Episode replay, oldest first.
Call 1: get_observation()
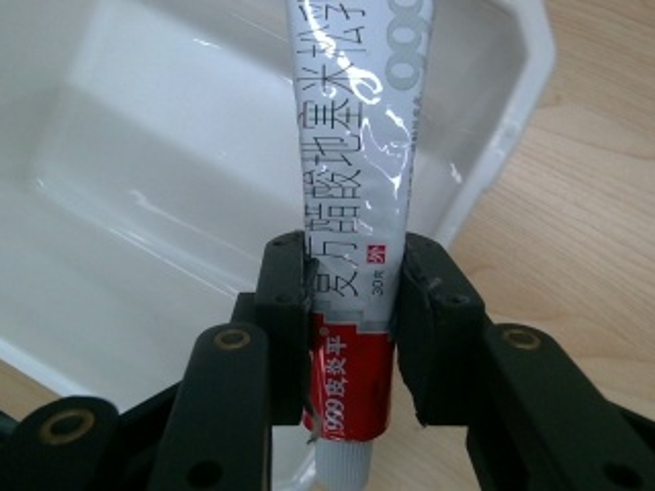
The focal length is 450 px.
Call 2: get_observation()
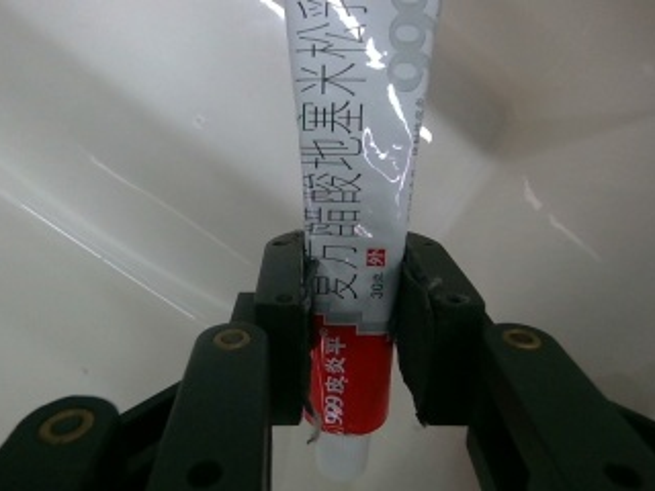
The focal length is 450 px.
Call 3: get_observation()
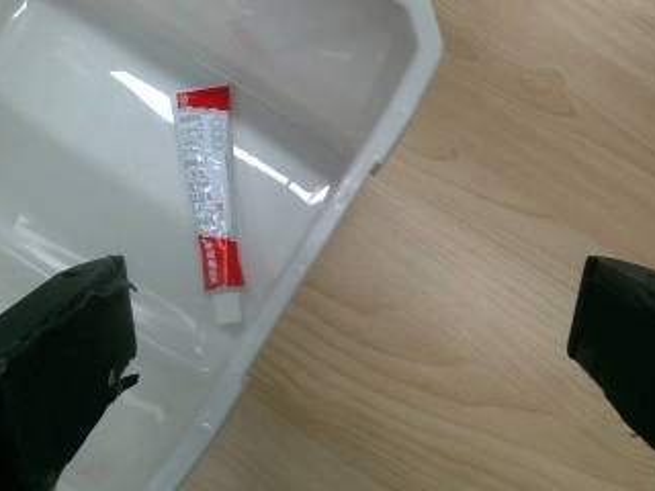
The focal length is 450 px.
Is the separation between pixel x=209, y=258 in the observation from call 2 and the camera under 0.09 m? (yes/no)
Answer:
no
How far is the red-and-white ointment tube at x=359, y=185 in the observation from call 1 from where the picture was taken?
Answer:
0.08 m
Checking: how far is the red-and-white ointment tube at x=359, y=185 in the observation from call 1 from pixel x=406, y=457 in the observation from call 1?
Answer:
0.24 m
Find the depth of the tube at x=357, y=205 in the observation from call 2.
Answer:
0.09 m
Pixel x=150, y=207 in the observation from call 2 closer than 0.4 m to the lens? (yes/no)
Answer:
yes
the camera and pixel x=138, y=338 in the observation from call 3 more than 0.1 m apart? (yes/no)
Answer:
yes
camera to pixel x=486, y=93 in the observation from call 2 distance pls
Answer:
0.17 m
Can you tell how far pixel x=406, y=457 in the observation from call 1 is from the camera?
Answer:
0.27 m
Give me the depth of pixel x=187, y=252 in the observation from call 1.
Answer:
0.27 m
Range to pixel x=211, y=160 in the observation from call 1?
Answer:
0.26 m
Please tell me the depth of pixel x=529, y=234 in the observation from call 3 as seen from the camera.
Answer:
0.26 m
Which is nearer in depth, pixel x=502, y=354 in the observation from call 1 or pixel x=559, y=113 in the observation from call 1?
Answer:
pixel x=502, y=354 in the observation from call 1
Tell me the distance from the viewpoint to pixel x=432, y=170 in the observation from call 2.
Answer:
0.18 m
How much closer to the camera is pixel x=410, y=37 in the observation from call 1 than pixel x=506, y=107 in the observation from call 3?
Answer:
0.19 m
